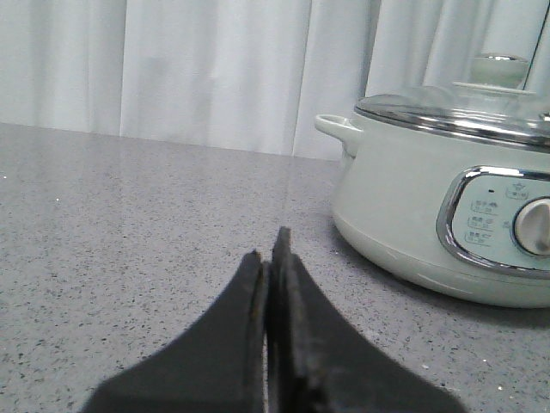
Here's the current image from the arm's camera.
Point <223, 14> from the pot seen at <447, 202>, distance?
550 millimeters
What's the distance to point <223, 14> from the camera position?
712 millimeters
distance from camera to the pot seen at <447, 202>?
302 millimeters
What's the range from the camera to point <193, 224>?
429 millimeters
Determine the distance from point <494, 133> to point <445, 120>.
33 millimeters
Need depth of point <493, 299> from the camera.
316 millimeters
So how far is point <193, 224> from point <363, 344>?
369 millimeters
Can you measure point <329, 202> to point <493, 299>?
260 millimeters
